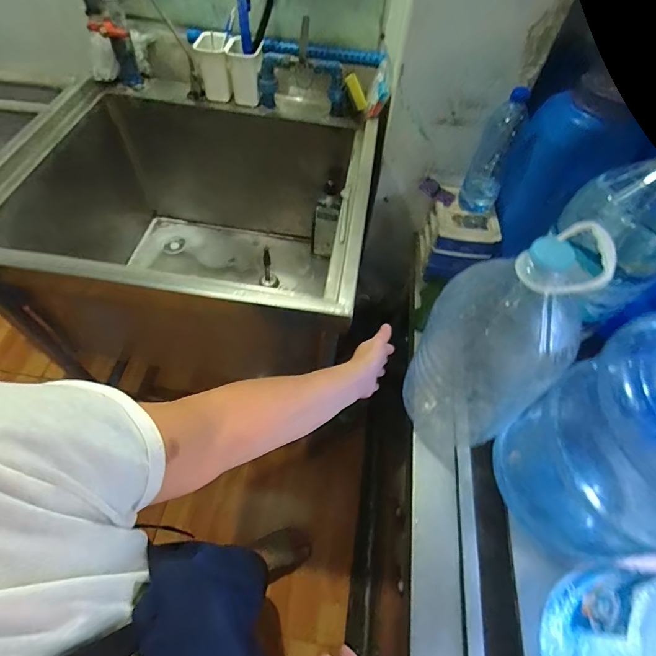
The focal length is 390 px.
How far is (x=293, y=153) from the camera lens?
1.246 metres

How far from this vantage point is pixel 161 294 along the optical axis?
0.593 metres

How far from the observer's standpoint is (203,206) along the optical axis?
50.24 inches

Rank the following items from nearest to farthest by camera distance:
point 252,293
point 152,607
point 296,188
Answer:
point 152,607, point 252,293, point 296,188

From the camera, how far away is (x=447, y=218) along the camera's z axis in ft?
2.877

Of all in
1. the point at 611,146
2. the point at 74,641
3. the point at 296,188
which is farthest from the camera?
the point at 296,188

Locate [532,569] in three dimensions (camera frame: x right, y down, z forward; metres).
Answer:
(0.338, 0.399, 0.638)

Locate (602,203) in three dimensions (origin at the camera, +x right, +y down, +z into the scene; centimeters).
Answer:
(46.1, -20.8, 64.7)

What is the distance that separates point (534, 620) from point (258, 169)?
129.8 cm

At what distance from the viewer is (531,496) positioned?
669 mm

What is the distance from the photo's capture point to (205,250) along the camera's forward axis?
119.0 centimetres

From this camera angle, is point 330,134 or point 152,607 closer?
point 152,607

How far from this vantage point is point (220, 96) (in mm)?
949

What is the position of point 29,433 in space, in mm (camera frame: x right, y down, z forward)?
(-144, 51, 186)

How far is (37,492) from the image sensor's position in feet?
0.588

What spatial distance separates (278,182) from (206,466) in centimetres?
115.4

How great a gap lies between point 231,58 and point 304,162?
1.431 feet

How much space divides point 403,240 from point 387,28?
0.500m

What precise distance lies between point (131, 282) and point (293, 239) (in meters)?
0.696

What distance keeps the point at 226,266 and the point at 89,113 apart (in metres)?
0.488

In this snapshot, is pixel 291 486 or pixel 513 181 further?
pixel 291 486

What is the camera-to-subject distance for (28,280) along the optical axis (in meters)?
0.602
